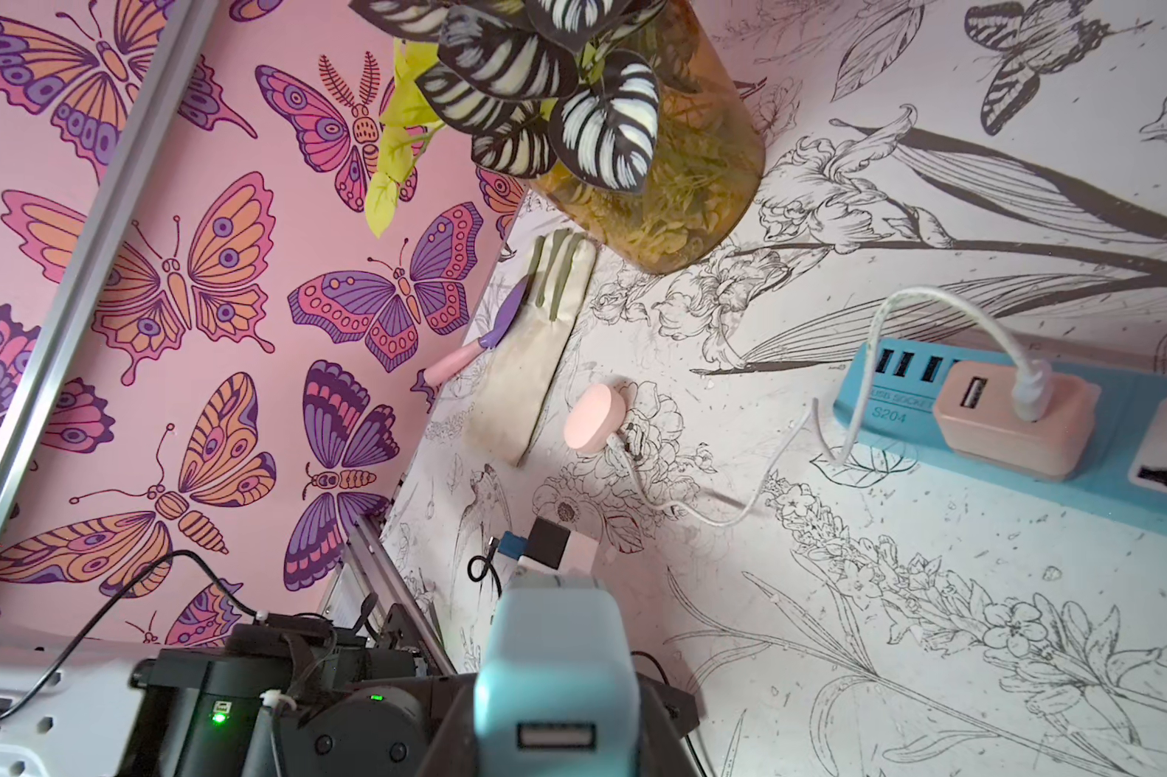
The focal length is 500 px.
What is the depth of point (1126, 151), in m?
0.24
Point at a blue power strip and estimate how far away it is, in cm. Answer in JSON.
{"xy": [1115, 491], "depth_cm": 18.8}
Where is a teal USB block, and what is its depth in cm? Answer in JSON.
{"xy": [553, 658], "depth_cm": 7.8}
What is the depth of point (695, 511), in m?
0.33
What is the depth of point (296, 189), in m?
0.62
